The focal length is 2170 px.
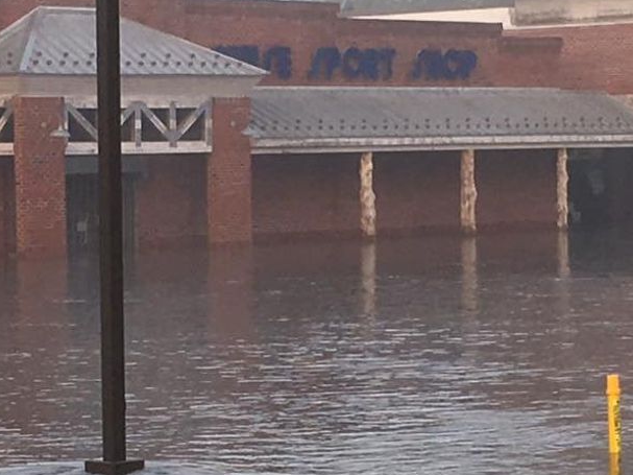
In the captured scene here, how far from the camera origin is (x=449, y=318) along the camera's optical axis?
32.6 metres

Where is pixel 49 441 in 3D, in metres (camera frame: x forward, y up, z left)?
(19.64, -1.84, 2.42)

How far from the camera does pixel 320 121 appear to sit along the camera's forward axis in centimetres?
5608

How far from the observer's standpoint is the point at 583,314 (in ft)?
109

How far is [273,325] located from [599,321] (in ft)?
15.8

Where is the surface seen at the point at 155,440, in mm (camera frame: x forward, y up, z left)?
(19695, -1840, 1460)

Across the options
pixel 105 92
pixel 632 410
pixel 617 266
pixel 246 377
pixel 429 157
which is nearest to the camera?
pixel 105 92

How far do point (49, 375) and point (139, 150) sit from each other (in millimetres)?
25529

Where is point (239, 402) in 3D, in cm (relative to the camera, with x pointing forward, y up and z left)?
(2267, -173, 81)

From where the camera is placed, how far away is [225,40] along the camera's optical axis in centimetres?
5687

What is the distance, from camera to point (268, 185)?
188ft

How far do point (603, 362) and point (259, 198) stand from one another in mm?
31707

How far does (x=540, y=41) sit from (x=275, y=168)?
11405 millimetres

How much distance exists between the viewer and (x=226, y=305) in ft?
117

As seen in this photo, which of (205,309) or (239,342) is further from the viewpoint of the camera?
(205,309)

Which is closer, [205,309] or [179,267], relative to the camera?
[205,309]

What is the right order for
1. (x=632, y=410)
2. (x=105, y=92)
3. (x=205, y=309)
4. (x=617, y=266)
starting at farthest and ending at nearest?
(x=617, y=266) → (x=205, y=309) → (x=632, y=410) → (x=105, y=92)

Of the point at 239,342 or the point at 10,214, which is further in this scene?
the point at 10,214

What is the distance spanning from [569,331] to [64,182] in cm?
2136

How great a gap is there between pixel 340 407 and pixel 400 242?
3403 cm

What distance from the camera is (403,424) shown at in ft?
67.0

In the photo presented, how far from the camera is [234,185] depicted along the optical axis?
53.4m

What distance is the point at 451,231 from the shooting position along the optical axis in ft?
202
